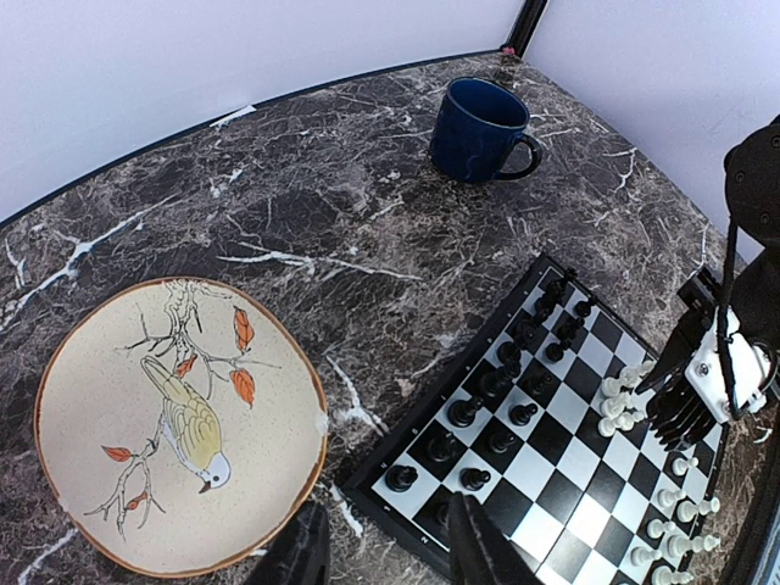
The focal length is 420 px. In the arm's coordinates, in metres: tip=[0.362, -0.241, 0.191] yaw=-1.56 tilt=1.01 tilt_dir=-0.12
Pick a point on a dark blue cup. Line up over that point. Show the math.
Dark blue cup: pixel (496, 131)
Spot straight below the gripper: (333, 528)
Error right in the image ≈ 0.129 m
Error up in the image ≈ 0.323 m
Image right, in the arm's axes = (cos(yaw), sin(yaw)) = (cos(-1.56), sin(-1.56)) = (0.011, -1.000)
Image up, in the arm's axes = (-sin(yaw), cos(yaw)) = (1.000, 0.011)
Move = error right · image right + error up · image up = 0.129 · (0.011, -1.000) + 0.323 · (1.000, 0.011) = (0.324, -0.125) m
New position = tip + move = (0.362, -0.241) + (0.324, -0.125) = (0.686, -0.366) m
Length of the move = √(0.324² + (-0.125)²) = 0.347 m
Lined up to begin with (within 0.02 m)? 0.347 ≥ 0.02, so no
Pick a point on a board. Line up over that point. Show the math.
Board: pixel (569, 492)
Spot straight below the gripper: (333, 528)
Error right in the image ≈ 0.170 m
Error up in the image ≈ 0.016 m
Image right, in the arm's axes = (cos(yaw), sin(yaw)) = (cos(-1.56), sin(-1.56)) = (0.011, -1.000)
Image up, in the arm's axes = (-sin(yaw), cos(yaw)) = (1.000, 0.011)
Move = error right · image right + error up · image up = 0.170 · (0.011, -1.000) + 0.016 · (1.000, 0.011) = (0.018, -0.170) m
New position = tip + move = (0.362, -0.241) + (0.018, -0.170) = (0.380, -0.411) m
Length of the move = √(0.018² + (-0.170)²) = 0.171 m
Lined up to begin with (within 0.02 m)? 0.171 ≥ 0.02, so no
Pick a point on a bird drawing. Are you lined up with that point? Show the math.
Bird drawing: pixel (190, 423)
Spot straight below the gripper: (333, 528)
Error right in the image ≈ -0.096 m
Error up in the image ≈ 0.060 m
Image right, in the arm's axes = (cos(yaw), sin(yaw)) = (cos(-1.56), sin(-1.56)) = (0.011, -1.000)
Image up, in the arm's axes = (-sin(yaw), cos(yaw)) = (1.000, 0.011)
Move = error right · image right + error up · image up = -0.096 · (0.011, -1.000) + 0.060 · (1.000, 0.011) = (0.059, 0.097) m
New position = tip + move = (0.362, -0.241) + (0.059, 0.097) = (0.421, -0.144) m
Length of the move = √(0.059² + 0.097²) = 0.114 m
Lined up (within 0.02 m)? 0.114 ≥ 0.02, so no
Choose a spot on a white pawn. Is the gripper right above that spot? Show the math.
White pawn: pixel (680, 466)
Spot straight below the gripper: (333, 528)
Error right in the image ≈ 0.292 m
Error up in the image ≈ 0.021 m
Image right, in the arm's axes = (cos(yaw), sin(yaw)) = (cos(-1.56), sin(-1.56)) = (0.011, -1.000)
Image up, in the arm's axes = (-sin(yaw), cos(yaw)) = (1.000, 0.011)
Move = error right · image right + error up · image up = 0.292 · (0.011, -1.000) + 0.021 · (1.000, 0.011) = (0.024, -0.292) m
New position = tip + move = (0.362, -0.241) + (0.024, -0.292) = (0.386, -0.533) m
Length of the move = √(0.024² + (-0.292)²) = 0.293 m
Lined up (within 0.02 m)? 0.293 ≥ 0.02, so no
